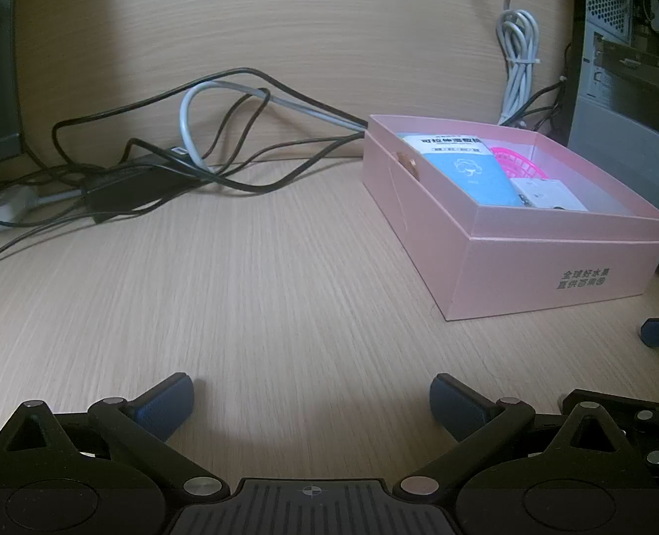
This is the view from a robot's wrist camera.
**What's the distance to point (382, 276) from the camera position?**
Roughly 22.7 centimeters from the viewpoint.

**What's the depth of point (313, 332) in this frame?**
Around 18.4 centimeters.

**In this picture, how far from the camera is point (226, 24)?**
About 30.5 centimeters.

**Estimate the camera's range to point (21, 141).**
Its depth is about 19.0 centimeters.

